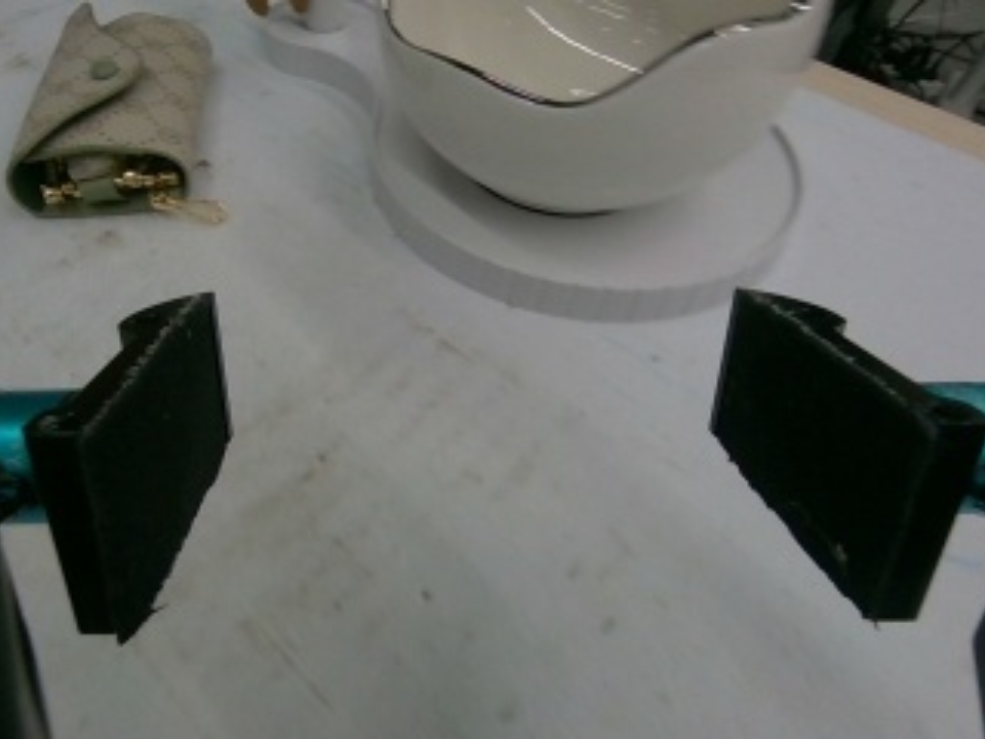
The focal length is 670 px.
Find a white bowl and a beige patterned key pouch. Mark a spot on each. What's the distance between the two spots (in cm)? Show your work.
White bowl: pixel (651, 87), depth ~ 16.7 cm
Beige patterned key pouch: pixel (103, 158), depth ~ 23.7 cm
Gap in the image plane ~ 17.0 cm
Depth gap = 23.7 - 16.7 = 7.0 cm
Distance = sqrt(gap in the image plane**2 + depth gap**2) = sqrt(17.0**2 + 7.0**2) = 18.4 cm
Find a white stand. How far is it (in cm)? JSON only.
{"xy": [647, 263], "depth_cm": 22.1}
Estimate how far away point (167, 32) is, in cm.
28.6
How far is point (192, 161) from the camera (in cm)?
25.0
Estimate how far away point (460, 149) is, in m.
0.21
